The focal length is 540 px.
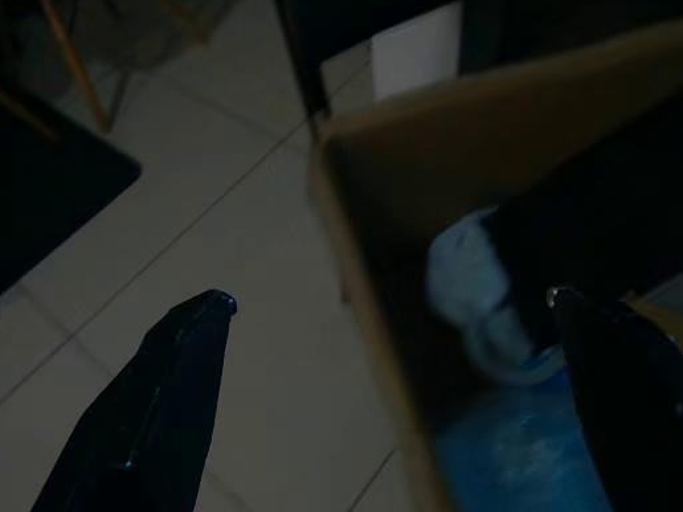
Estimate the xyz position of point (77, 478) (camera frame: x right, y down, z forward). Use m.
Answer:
(-0.031, 0.026, 0.065)

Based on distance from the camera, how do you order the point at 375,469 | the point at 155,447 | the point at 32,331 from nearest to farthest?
the point at 155,447 < the point at 375,469 < the point at 32,331

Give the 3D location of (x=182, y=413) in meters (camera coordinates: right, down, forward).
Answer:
(-0.023, 0.023, 0.081)

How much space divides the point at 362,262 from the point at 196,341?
0.20 meters

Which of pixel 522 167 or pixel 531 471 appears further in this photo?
pixel 522 167

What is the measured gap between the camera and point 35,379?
0.95 metres

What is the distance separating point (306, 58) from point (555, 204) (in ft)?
0.73

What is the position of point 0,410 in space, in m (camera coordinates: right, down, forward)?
(-0.569, 0.258, 0.921)

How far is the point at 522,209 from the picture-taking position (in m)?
0.43

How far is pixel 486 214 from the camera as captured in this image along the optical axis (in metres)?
0.45

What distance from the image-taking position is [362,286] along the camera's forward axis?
0.27 meters

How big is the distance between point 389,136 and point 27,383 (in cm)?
87.0

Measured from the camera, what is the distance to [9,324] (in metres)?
1.01

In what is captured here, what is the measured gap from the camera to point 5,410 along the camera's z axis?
0.92m

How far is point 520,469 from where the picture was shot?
29.2 centimetres

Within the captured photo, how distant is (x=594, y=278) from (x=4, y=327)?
1.04 metres

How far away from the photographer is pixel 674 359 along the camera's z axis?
7.6 centimetres

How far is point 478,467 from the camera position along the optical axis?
11.87 inches

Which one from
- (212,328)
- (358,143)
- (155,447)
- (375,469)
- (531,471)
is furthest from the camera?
(375,469)

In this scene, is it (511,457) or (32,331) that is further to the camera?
(32,331)

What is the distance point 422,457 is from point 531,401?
0.425ft

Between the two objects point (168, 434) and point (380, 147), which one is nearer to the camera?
point (168, 434)

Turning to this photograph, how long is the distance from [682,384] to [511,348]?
30.4 centimetres
